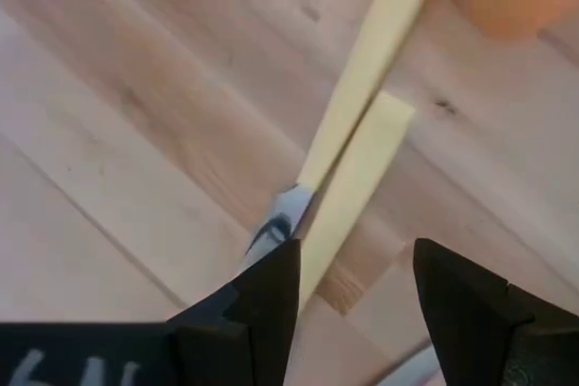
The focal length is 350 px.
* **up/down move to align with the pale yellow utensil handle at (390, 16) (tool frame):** up by 7.6cm
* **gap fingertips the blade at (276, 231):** 5.5cm
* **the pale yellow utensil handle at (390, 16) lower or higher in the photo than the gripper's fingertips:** higher
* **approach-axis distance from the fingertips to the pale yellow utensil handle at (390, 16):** 7.5cm
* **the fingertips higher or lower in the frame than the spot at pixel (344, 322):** higher
